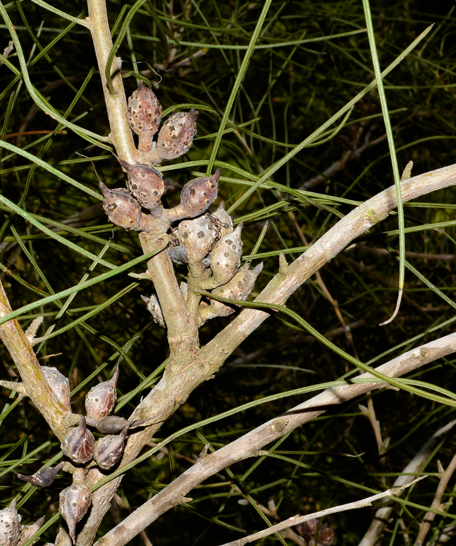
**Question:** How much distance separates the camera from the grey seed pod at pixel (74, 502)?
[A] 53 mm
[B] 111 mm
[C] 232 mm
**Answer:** C

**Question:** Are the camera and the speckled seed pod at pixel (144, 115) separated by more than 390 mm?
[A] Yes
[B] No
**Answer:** B

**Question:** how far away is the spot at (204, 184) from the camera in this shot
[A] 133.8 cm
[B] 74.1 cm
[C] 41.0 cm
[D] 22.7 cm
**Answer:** D

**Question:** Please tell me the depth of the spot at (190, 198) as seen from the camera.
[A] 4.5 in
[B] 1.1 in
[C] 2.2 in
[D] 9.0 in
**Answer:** D

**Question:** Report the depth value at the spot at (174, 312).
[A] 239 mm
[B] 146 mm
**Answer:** A

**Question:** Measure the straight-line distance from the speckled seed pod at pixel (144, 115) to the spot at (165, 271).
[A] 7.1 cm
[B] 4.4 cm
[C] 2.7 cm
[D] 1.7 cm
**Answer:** B

